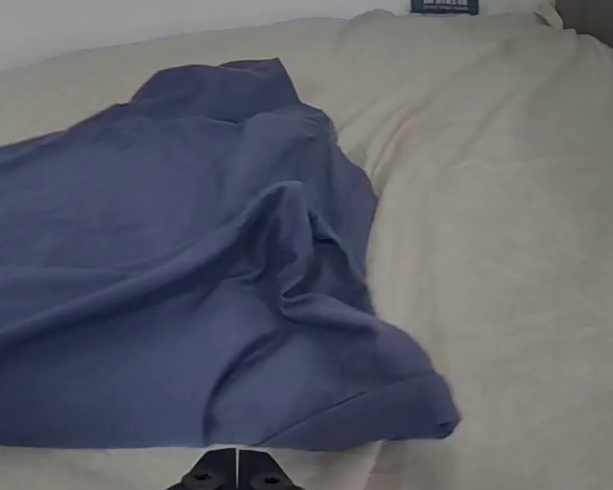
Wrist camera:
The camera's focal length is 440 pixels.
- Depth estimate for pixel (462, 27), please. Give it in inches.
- 30 inches
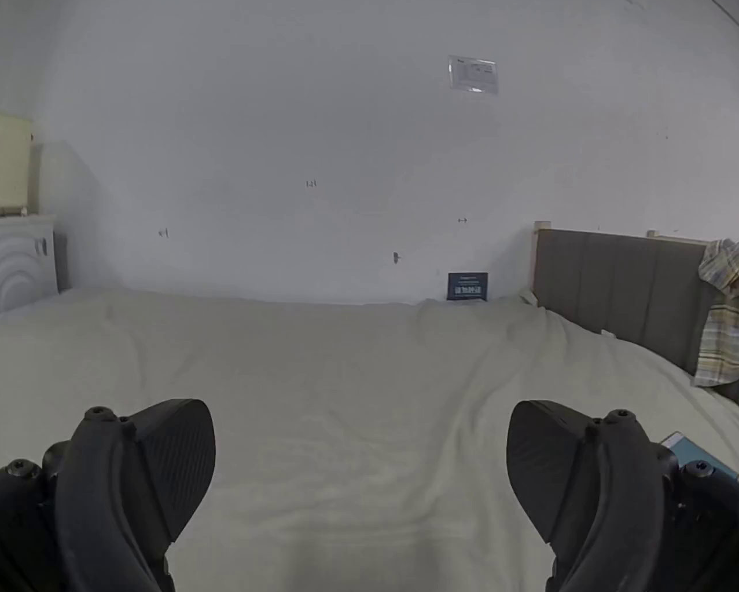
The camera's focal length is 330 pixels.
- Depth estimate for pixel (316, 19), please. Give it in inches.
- 41 inches
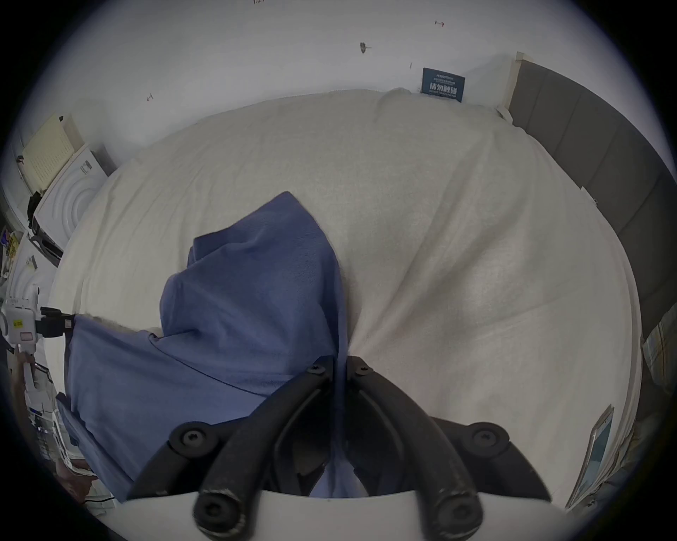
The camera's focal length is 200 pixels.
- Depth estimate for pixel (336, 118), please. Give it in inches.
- 13 inches
